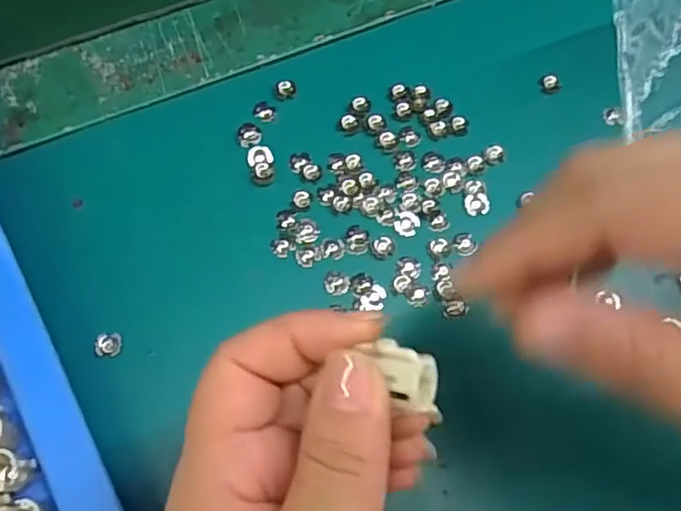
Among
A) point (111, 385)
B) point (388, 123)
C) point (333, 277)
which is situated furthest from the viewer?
point (388, 123)

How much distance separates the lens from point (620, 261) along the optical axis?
142mm

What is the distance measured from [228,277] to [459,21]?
17.8cm

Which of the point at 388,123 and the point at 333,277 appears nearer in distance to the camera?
the point at 333,277

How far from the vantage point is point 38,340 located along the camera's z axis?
0.210 meters

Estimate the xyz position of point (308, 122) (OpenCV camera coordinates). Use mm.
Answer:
(-15, -63, 293)

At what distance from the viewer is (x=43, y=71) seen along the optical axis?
29.4cm

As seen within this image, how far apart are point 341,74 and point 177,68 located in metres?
0.080

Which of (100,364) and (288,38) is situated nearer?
(100,364)

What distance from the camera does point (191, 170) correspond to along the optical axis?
27.9cm

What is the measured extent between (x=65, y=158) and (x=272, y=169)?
94mm

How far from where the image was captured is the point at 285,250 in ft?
0.886

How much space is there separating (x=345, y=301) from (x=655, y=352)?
0.451 feet

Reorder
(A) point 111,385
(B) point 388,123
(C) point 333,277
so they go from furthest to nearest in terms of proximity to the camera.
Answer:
(B) point 388,123 > (C) point 333,277 > (A) point 111,385

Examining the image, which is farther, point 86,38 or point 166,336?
point 86,38

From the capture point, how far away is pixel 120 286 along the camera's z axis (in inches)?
10.12

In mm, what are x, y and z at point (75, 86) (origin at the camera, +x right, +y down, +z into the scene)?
(-127, -81, 291)

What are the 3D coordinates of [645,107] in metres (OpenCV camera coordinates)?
(0.126, -0.062, 0.267)

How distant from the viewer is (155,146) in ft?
0.925

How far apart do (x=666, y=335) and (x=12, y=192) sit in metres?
0.254

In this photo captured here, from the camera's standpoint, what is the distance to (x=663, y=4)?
0.268m

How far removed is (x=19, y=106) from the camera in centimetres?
28.4

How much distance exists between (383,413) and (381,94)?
0.623 ft
